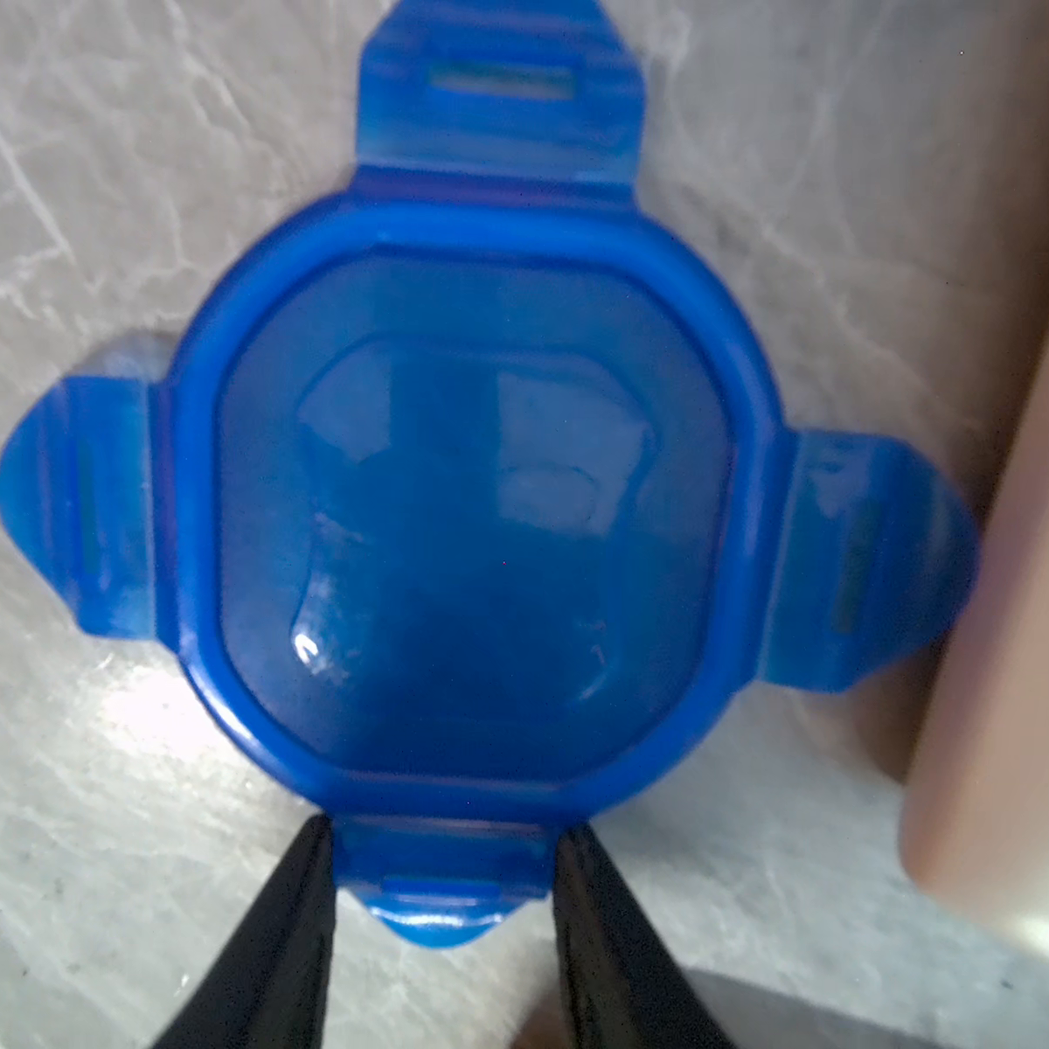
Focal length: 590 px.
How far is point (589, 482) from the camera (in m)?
0.080
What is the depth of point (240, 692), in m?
0.086
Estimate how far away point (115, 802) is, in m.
0.097
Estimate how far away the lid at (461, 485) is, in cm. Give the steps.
True size ≈ 8.9 cm
Edges: (275, 229), (668, 769)
Size in pixels = √((668 - 275)² + (769 - 229)²) = 668 px
Distance = focal length · true size / size in pixels = 590 · 8.9 / 668 = 7.9 cm
